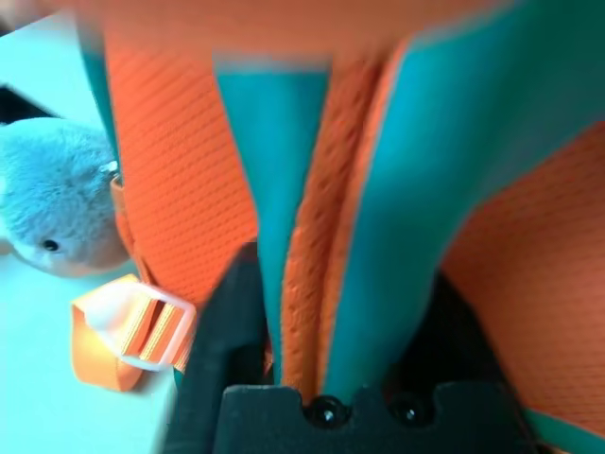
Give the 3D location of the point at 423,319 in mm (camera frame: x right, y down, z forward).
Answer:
(28, 21, 83)

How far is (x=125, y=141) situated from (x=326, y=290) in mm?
90

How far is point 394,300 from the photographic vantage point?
0.072 m

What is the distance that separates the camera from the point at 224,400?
0.209ft

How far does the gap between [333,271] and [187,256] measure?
80mm

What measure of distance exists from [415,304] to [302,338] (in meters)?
0.024

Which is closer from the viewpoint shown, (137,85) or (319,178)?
(319,178)

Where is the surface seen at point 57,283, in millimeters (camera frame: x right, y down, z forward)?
(-174, 41, 268)

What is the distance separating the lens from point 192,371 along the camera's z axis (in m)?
0.071

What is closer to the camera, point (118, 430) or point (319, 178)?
point (319, 178)

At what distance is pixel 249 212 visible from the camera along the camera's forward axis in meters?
0.117

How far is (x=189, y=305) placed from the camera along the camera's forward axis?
5.57 inches

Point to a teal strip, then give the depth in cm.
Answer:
[289, 198], 6.6 cm

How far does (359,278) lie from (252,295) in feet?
0.095

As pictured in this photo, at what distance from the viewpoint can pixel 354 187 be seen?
62 millimetres

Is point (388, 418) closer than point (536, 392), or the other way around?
point (388, 418)

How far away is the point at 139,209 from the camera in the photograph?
0.134 metres

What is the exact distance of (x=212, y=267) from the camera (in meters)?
0.132
